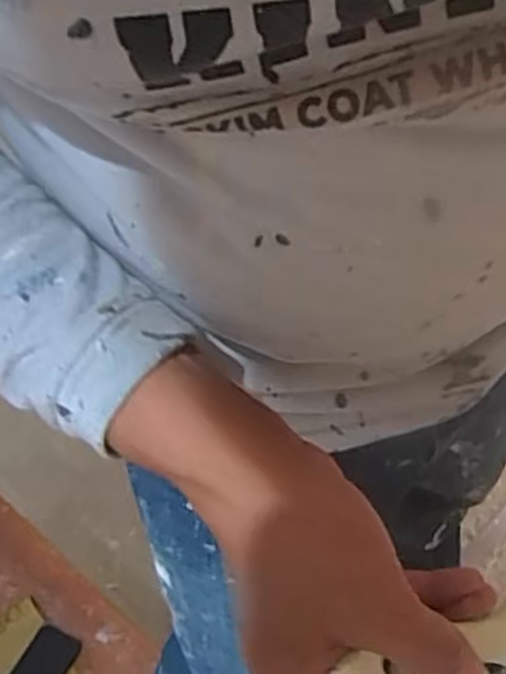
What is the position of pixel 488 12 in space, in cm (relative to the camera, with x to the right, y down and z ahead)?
(7.2, -9.6, 24.0)

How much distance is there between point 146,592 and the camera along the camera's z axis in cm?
194.1

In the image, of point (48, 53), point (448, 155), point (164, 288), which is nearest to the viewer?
point (48, 53)

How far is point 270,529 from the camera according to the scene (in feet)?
0.901

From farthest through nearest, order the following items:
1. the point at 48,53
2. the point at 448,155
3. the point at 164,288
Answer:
the point at 164,288 > the point at 448,155 > the point at 48,53

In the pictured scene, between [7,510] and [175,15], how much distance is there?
118.1 cm

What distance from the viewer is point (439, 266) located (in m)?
0.284

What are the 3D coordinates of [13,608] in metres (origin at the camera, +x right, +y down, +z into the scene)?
(-0.355, 0.412, 1.175)

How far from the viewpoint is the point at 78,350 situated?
30.0cm

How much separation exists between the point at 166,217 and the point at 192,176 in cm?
2.5

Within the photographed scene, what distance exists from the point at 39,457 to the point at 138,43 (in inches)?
76.57

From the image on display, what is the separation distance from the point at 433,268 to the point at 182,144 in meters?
0.098

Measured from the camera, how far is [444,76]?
23.5 cm

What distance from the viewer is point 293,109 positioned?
9.57 inches

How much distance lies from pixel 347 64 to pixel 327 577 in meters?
0.171

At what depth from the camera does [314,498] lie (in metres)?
0.279

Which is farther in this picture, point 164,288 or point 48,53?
point 164,288

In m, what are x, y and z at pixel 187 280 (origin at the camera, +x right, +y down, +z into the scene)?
(-0.025, -0.021, 0.322)

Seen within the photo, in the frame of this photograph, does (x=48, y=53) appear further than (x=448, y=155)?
No

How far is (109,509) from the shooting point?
6.749 ft

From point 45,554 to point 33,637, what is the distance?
0.443 feet

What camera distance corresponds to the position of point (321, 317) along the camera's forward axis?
0.303m
